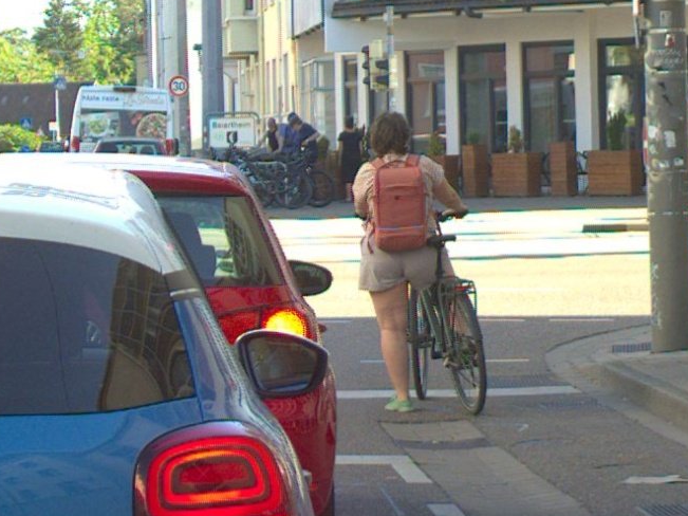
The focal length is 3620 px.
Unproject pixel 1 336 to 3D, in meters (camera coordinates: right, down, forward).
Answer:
(-0.55, 0.13, 5.85)

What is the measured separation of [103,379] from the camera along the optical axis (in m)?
5.69

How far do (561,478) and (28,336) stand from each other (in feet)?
36.6

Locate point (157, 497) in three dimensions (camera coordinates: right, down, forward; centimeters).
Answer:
(-29, 38, 572)

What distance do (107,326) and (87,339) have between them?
0.30ft

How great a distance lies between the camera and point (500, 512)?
50.1 ft

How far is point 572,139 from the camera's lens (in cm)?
7551

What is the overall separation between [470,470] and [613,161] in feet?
175

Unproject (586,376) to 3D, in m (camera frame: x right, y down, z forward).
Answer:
(1.52, 0.74, 22.76)

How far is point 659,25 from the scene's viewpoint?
69.8 m

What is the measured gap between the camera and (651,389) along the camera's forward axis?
69.5 feet

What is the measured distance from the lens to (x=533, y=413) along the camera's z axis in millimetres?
20187

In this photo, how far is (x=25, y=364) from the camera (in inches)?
227

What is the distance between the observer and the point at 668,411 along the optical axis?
20049 millimetres

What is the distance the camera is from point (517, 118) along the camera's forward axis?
73235 millimetres

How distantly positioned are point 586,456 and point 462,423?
2.26 meters
